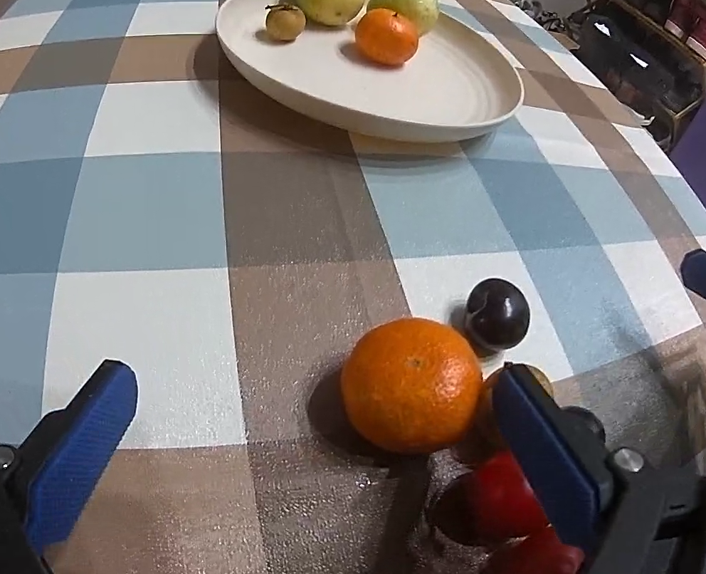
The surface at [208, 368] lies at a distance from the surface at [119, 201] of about 83 millimeters.
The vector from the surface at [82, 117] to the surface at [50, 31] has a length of 133 millimeters.
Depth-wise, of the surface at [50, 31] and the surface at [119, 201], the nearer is the surface at [119, 201].
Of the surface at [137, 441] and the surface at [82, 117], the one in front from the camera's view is the surface at [137, 441].
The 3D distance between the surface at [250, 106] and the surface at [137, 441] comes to 173 millimeters.
